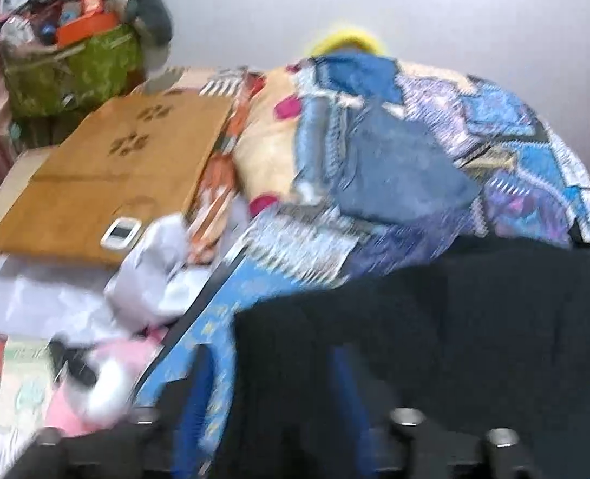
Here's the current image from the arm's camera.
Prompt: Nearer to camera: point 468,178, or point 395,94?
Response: point 468,178

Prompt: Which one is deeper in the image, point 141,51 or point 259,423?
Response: Point 141,51, by depth.

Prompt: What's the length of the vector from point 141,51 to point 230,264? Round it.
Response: 1.51m

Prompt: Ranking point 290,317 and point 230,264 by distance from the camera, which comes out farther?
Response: Point 230,264 is the more distant one.

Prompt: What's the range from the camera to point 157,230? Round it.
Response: The depth is 0.36m.

